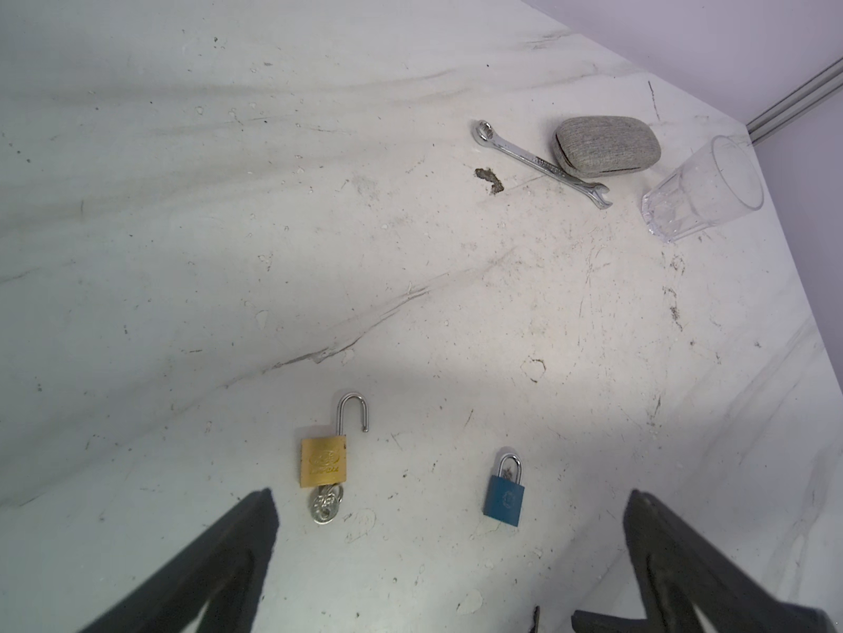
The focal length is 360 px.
Relative to the gripper, the key located at (327, 502) is on the left.
To line the gripper up with the brass padlock located at (323, 460), it needs to move 2.9 inches to the left.
The sideways and vertical offset from the gripper's axis to the wrench located at (540, 164) is 3.7 inches to the right and 2.0 inches up.
The move that takes the tool tip to the grey oval case located at (606, 145), in its own frame, is 6.5 inches to the right, 2.6 inches up and 13.5 inches forward.
The approach depth from the fingertips to the wrench located at (540, 164) is about 13.1 inches.
To be level with the brass padlock located at (323, 460), the gripper must still advance 3.3 inches.
Compared with the jaws, the blue padlock located at (505, 496) is off to the right.
The blue padlock located at (505, 496) lies ahead of the gripper tips, along the gripper axis, by 4.0 inches.
